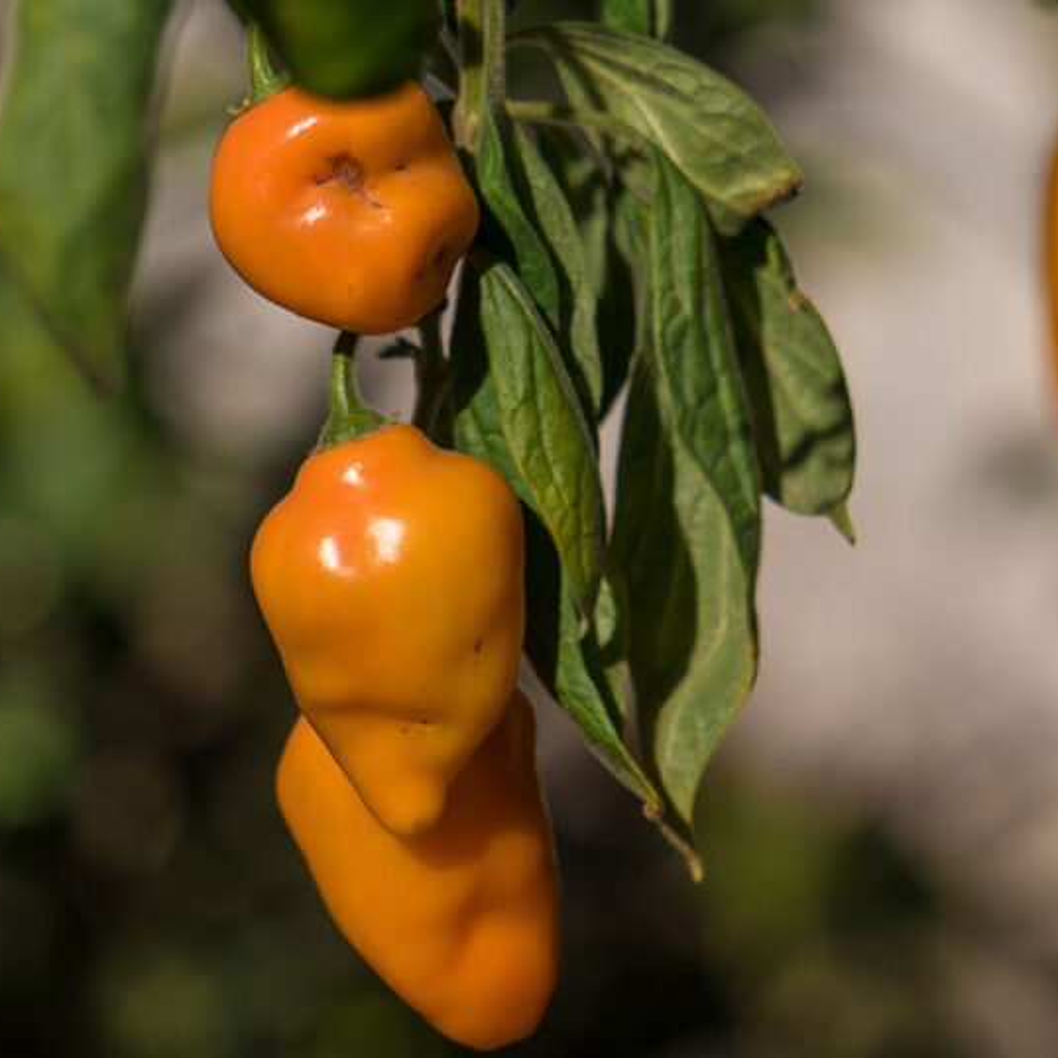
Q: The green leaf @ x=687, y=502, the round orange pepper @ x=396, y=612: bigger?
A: the green leaf
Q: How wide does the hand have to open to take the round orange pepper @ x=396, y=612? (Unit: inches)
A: 1.2 inches
